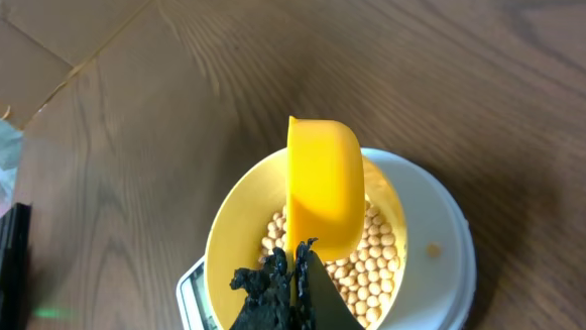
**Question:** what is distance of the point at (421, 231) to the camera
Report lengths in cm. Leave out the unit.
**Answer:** 18.8

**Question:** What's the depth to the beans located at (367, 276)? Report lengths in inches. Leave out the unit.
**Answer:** 7.3

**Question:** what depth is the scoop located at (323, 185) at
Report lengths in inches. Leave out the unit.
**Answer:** 5.1

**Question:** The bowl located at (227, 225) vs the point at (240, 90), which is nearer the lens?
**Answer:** bowl located at (227, 225)

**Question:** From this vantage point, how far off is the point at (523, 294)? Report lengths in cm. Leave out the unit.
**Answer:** 18.5

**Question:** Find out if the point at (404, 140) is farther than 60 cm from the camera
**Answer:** No.

